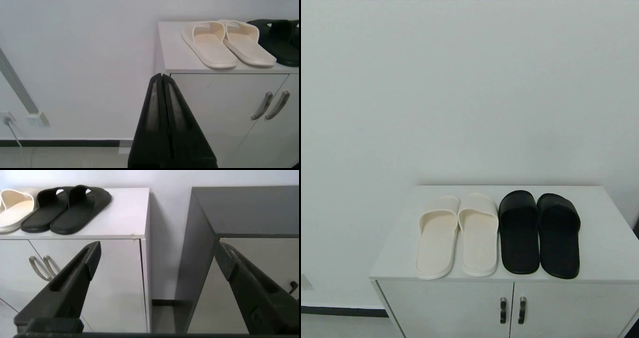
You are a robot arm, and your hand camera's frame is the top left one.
Let me know the depth of the spot at (87, 86).

23.9 inches

So how far away from us is the cabinet at pixel (225, 110) in this picture?

13.9 inches

What's the spatial distance between the spot at (57, 47) and the cabinet at pixel (225, 110)?

19.9 inches

How far does the spot at (215, 26) lie from the point of view of this shot?

13.5 inches

Find the depth of the spot at (208, 17).

19.1 inches

depth from camera for the spot at (80, 93)

24.7 inches

The spot at (35, 158) is further than the spot at (190, 18) by how much?

12.0 inches

Can you measure the spot at (35, 158) to the spot at (208, 17)?

38.3 inches

